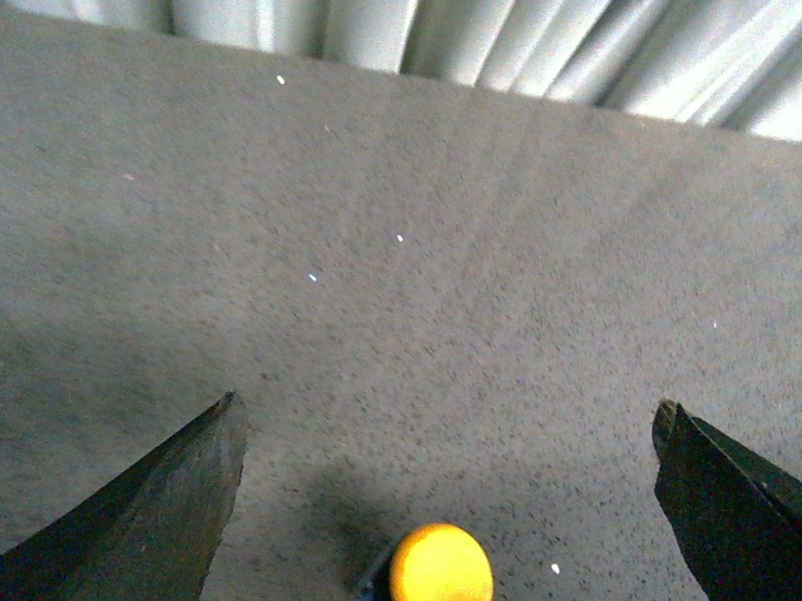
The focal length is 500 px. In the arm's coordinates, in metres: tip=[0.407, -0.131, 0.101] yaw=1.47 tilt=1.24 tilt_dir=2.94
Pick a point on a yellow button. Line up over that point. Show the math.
Yellow button: at (441, 564)
Where the gripper would land: (308, 581)
Gap right in the image ≈ 0.035 m
Gap up in the image ≈ -0.006 m (measured in the arm's xy plane; from this camera angle, the point appears above the landing spot)
Image right, in the arm's axes = (cos(yaw), sin(yaw)) = (cos(1.47), sin(1.47)) = (0.101, 0.995)
Image up, in the arm's axes = (-sin(yaw), cos(yaw)) = (-0.995, 0.101)
Move = gap right * image right + gap up * image up = 0.035 * (0.101, 0.995) + (-0.006) * (-0.995, 0.101) = (0.010, 0.034) m
Target = tip + move = (0.407, -0.131) + (0.010, 0.034) = (0.417, -0.097) m
Length of the move = sqrt(0.010^2 + 0.034^2) = 0.035 m
Already lined up (within 0.02 m)? 0.035 >= 0.02, so no
